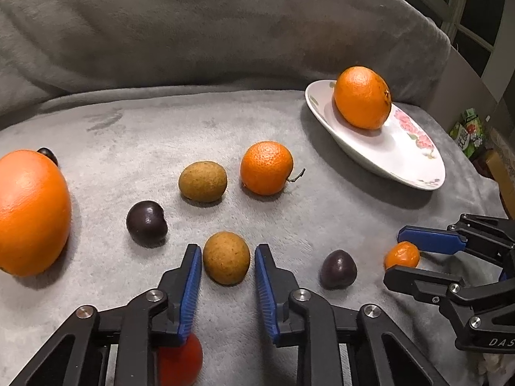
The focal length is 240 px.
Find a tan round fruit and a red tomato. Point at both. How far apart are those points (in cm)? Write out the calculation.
Tan round fruit: pixel (225, 251), depth ≈ 11.2 cm
Red tomato: pixel (180, 364), depth ≈ 7.2 cm
Gap across the image ≈ 4.2 cm
Depth gap = 11.2 − 7.2 = 4.0 cm
Straight-line distance = √(gap across the image² + depth gap²) = √(4.2² + 4.0²) = 5.8 cm
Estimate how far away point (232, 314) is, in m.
0.11
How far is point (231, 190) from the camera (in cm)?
16.1
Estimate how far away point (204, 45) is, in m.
0.20
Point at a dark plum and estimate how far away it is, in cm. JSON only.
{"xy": [339, 271], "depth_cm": 11.5}
